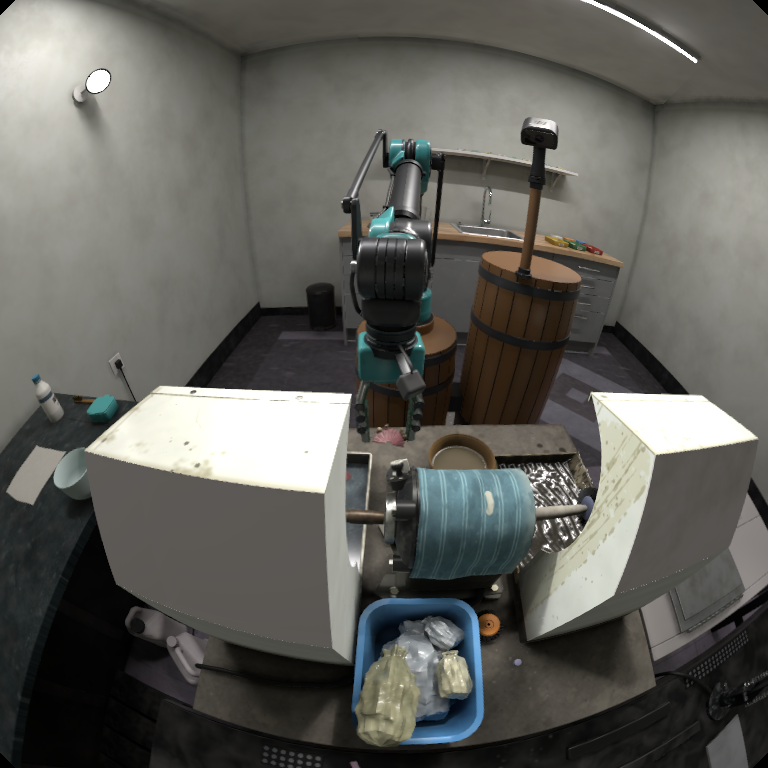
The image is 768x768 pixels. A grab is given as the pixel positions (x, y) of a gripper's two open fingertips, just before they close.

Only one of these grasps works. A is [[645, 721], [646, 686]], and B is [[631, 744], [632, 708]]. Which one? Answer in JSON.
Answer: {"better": "B", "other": "finger_hits_object"}

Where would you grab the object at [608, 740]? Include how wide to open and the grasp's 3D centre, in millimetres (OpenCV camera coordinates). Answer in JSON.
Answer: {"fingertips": [[620, 719], [623, 744]], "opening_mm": 48, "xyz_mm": [343, 501, 160]}

